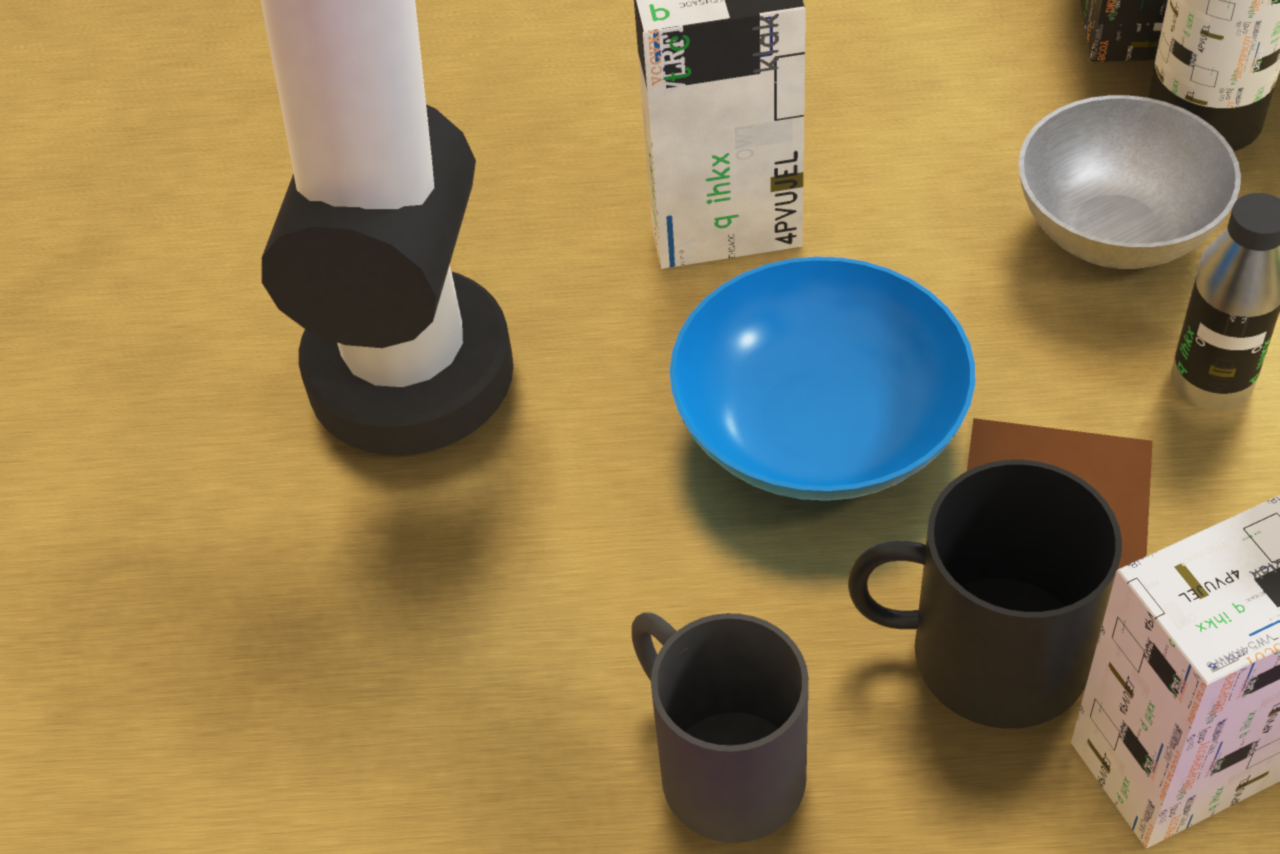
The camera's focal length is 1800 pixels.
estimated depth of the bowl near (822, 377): 42 inches
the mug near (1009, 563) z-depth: 38 inches
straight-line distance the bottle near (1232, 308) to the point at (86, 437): 26 inches
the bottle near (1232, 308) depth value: 38 inches
